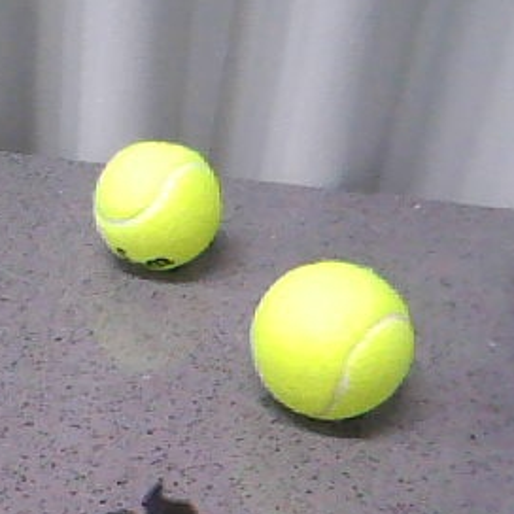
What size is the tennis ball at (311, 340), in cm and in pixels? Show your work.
Physical size: about 6.5 cm
Endpoints: (250, 340), (412, 340)
Apparent size = 412 - 250 = 162 px
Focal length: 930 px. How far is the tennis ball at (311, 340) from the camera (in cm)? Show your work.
Distance = focal length * physical size / apparent size = 930 * 6.5 / 162 = 37.3 cm
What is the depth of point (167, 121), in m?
0.619
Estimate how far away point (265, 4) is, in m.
0.578
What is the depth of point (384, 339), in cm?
37.1
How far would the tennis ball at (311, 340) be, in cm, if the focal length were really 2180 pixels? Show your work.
Distance = focal length * physical size / apparent size = 2180 * 6.5 / 162 = 87.5 cm
